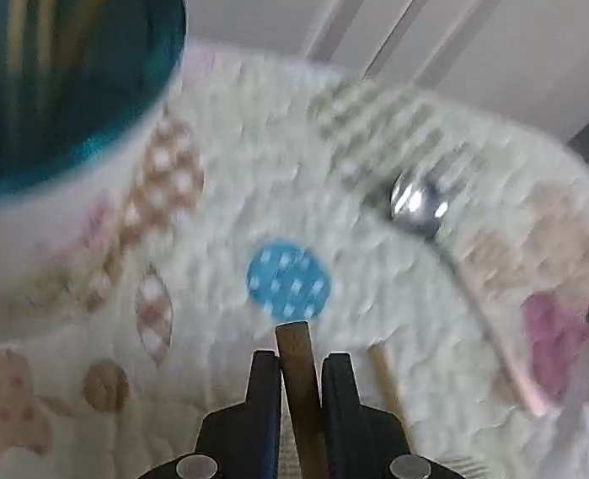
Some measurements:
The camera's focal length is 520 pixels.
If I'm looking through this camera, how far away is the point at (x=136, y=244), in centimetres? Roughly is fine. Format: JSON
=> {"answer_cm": 22}
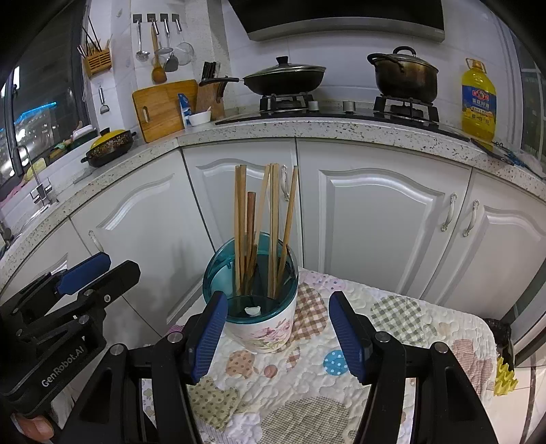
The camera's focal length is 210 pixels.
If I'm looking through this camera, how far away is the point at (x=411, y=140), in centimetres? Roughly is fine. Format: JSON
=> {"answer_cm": 33}
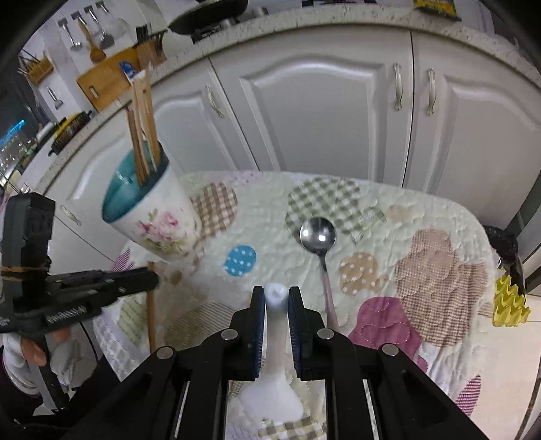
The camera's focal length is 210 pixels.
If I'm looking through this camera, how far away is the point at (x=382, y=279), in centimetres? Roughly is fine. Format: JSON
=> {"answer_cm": 18}
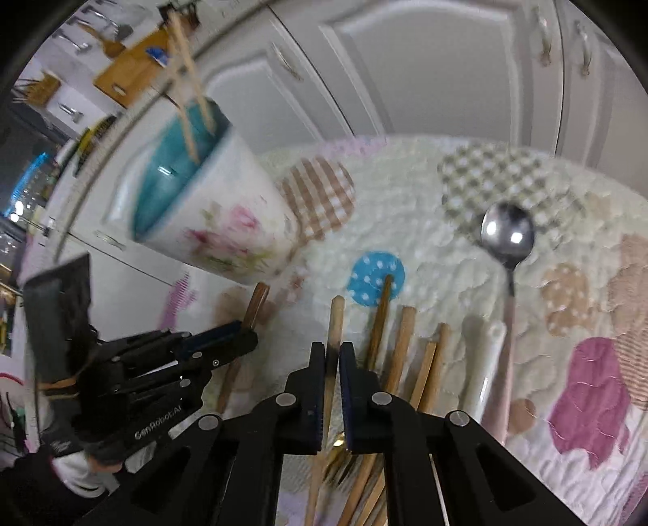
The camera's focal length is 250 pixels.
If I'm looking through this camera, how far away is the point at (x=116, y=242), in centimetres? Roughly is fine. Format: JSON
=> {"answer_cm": 48}
